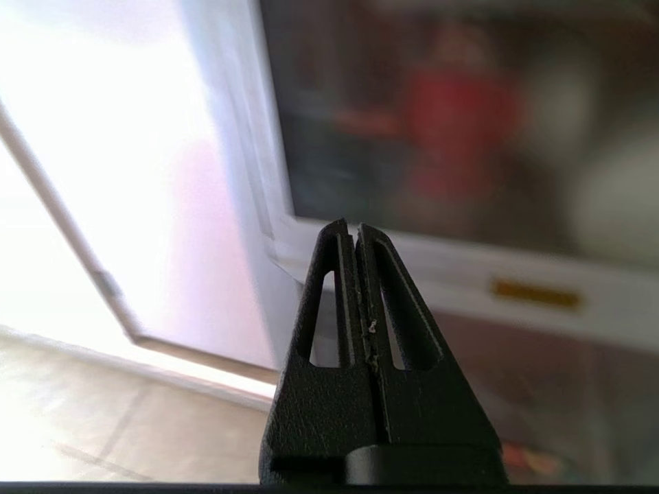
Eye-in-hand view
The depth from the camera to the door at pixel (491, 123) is 37 centimetres.
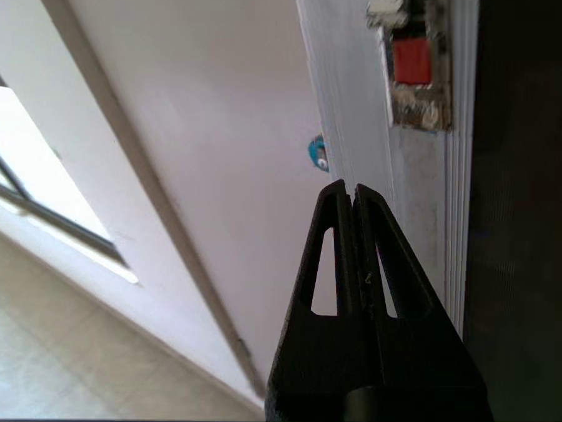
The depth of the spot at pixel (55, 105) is 93 centimetres.
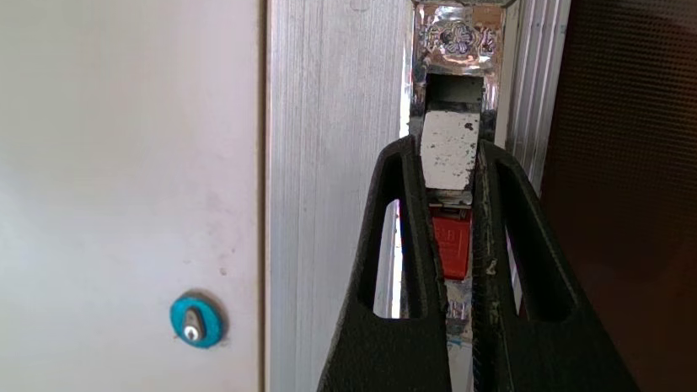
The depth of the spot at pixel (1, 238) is 55 centimetres.
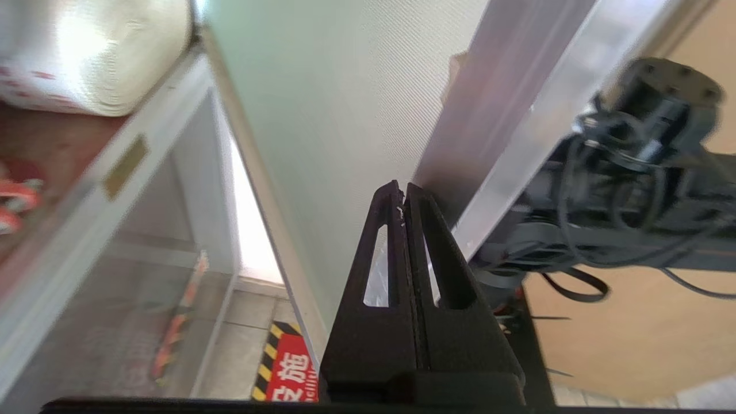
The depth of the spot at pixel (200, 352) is 101 centimetres.
